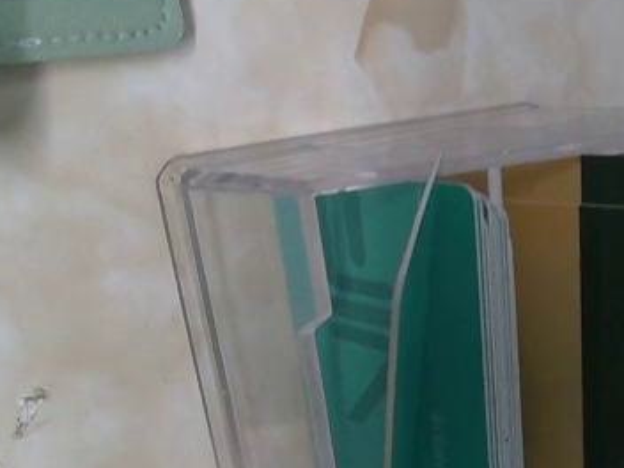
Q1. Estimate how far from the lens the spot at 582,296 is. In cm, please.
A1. about 12.9 centimetres

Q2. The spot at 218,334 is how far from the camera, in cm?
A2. about 16.3 centimetres

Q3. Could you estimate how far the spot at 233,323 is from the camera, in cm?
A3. about 16.3 centimetres

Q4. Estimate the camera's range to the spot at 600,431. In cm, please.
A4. about 13.4 centimetres

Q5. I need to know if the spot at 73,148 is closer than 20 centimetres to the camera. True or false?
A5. true

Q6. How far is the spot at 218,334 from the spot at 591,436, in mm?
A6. about 85 millimetres

